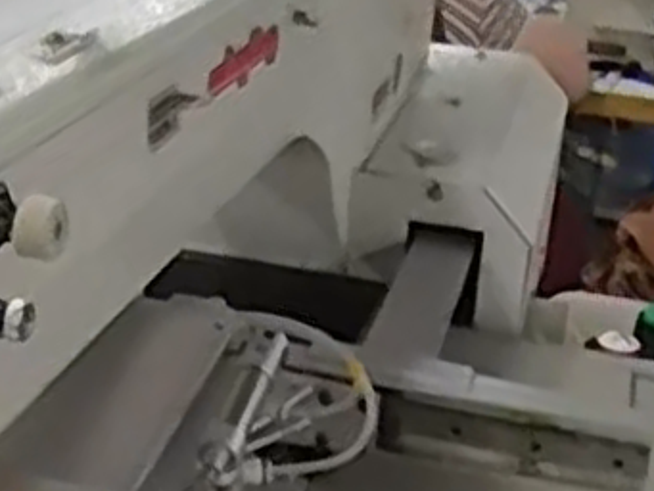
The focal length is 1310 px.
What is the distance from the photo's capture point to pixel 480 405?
68.2 centimetres

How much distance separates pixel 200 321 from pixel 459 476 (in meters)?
0.16

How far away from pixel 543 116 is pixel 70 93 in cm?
68.6

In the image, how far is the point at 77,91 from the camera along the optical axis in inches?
19.42

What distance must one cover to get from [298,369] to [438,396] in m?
0.08

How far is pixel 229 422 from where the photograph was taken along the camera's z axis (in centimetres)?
56.9

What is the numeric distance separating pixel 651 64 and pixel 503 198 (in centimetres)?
122.5

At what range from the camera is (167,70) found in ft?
1.83

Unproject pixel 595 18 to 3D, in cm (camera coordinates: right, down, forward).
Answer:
(40.0, -34.1, 198.8)

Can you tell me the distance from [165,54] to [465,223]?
0.37 metres

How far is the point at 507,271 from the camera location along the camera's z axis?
88.5cm

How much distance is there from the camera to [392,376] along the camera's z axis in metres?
0.69

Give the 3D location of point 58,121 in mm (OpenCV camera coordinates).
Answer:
(-98, -45, 472)

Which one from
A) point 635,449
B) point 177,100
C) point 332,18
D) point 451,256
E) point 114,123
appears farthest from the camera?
point 451,256

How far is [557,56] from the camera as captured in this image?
1994 millimetres

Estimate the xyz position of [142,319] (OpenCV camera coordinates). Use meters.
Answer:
(-0.086, 0.035, 0.610)

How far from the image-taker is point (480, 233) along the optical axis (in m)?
0.89

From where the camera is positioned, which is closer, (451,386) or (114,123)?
(114,123)

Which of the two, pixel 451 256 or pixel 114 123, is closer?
pixel 114 123

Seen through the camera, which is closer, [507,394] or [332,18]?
[507,394]

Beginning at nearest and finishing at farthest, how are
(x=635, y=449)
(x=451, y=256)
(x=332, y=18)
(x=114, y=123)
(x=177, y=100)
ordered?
1. (x=114, y=123)
2. (x=177, y=100)
3. (x=635, y=449)
4. (x=332, y=18)
5. (x=451, y=256)

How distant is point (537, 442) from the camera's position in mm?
677

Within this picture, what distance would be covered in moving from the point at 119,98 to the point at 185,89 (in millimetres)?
58
